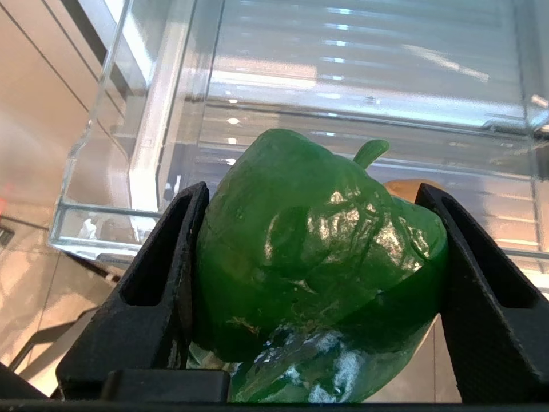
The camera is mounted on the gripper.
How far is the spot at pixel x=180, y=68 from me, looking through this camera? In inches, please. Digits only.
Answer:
15.2
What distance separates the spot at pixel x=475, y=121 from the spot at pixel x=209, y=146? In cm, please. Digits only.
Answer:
31.5
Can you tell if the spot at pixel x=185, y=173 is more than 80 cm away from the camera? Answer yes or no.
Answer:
no
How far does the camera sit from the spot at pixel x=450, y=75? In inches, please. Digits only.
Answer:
17.5
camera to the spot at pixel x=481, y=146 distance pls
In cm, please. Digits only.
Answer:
42.3
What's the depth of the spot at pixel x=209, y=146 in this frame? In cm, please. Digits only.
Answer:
42.2
